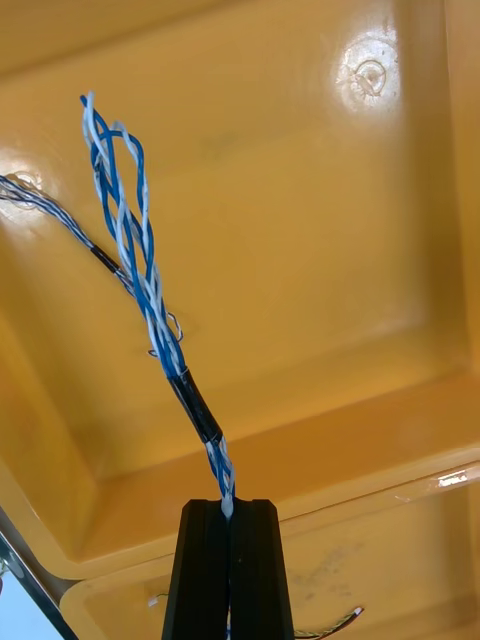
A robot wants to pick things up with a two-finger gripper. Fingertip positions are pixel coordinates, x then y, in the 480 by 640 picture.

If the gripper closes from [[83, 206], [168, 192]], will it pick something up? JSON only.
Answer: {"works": true}

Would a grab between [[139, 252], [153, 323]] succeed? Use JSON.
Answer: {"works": true}

